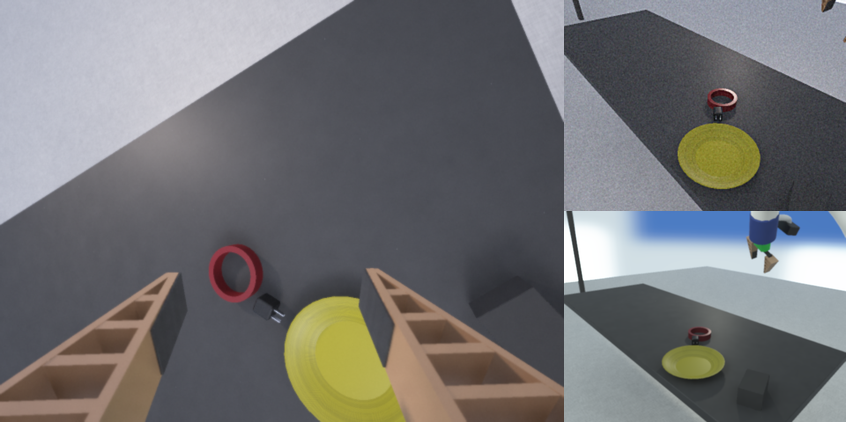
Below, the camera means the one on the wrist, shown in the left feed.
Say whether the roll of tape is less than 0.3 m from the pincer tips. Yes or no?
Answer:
No.
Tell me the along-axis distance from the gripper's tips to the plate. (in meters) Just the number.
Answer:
0.209
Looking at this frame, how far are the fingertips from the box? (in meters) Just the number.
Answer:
0.326
